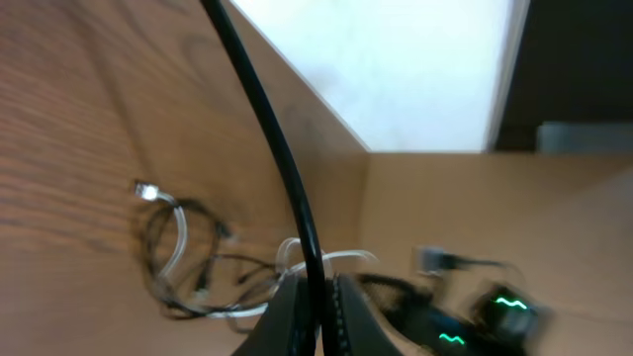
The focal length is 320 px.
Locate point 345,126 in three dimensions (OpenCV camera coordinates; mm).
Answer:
(74, -145, 890)

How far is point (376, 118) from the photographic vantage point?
812 mm

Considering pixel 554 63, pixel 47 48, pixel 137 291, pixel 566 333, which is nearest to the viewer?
pixel 47 48

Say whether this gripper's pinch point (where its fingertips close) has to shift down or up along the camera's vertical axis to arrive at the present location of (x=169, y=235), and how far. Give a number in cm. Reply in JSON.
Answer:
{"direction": "down", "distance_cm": 3.4}

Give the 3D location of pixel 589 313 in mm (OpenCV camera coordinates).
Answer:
(665, 332, 780)

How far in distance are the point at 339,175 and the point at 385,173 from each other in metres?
0.26

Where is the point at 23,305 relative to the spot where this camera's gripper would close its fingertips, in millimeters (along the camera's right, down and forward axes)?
(-234, 67, 158)

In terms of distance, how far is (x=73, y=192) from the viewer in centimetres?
28.1

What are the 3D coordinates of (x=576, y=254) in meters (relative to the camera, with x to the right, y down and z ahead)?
(0.661, 0.195, 0.816)

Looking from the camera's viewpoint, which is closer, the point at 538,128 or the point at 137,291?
the point at 137,291

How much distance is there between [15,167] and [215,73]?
0.25 metres

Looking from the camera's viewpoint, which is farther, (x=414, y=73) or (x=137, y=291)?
(x=414, y=73)

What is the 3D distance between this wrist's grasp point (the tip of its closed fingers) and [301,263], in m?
0.61

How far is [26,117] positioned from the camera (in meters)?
0.25

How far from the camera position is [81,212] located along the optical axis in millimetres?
288

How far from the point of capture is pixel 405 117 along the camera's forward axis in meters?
0.78

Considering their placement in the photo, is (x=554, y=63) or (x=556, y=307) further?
(x=556, y=307)

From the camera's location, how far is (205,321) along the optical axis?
43.8cm

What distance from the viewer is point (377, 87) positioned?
25.63 inches

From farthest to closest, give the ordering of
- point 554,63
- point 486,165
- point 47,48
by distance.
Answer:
point 486,165 → point 554,63 → point 47,48

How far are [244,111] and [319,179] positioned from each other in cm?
30.4

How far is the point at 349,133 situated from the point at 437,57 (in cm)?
41.4

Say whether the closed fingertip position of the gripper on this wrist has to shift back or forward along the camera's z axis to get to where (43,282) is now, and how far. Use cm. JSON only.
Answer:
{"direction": "forward", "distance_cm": 16.9}

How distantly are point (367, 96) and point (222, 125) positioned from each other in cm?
36.1

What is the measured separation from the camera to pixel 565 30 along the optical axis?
48.7 centimetres

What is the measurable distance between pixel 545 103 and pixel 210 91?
699 mm

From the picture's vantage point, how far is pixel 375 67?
58.0 centimetres
